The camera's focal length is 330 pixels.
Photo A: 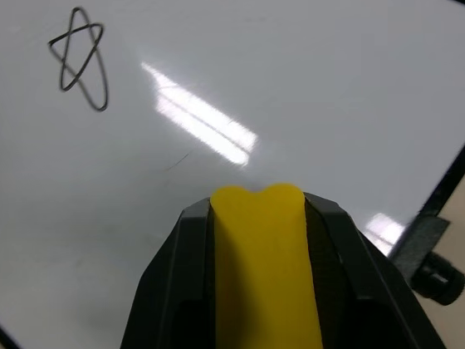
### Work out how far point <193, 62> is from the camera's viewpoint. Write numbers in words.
fourteen centimetres

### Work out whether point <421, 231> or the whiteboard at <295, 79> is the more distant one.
the whiteboard at <295, 79>

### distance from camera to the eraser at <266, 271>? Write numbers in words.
nine centimetres

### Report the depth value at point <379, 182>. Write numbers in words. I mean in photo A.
twelve centimetres

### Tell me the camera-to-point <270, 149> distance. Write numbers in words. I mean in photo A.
thirteen centimetres

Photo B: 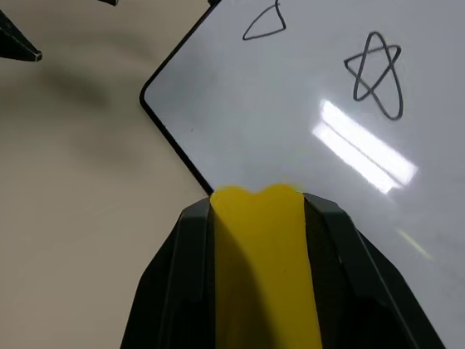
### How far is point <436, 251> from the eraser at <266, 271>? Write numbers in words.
nine centimetres

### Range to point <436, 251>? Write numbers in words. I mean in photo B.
fourteen centimetres

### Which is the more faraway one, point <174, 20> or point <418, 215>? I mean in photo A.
point <174, 20>

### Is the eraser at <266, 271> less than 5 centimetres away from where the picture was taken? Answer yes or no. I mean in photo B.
no

